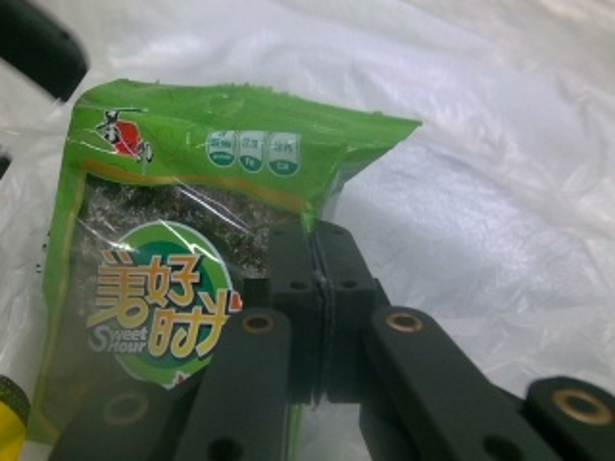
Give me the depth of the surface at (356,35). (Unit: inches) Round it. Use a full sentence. Seen from the camera, the surface at (356,35) lies at a depth of 10 inches.
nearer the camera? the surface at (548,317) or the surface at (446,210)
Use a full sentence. Comparing the surface at (548,317) with the surface at (446,210), the nearer to the camera is the surface at (548,317).
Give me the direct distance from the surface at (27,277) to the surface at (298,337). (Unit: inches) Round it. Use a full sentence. The 3D distance between the surface at (27,277) and the surface at (298,337) comes to 7 inches.
